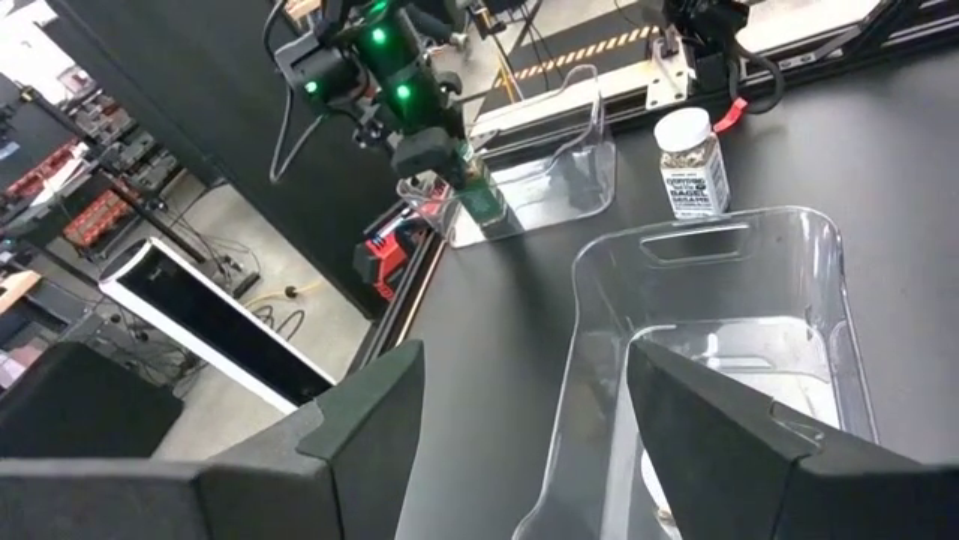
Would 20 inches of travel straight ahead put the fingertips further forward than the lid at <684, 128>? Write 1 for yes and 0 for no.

1

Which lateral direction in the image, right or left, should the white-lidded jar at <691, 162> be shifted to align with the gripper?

Left.

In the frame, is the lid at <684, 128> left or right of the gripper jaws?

Right.

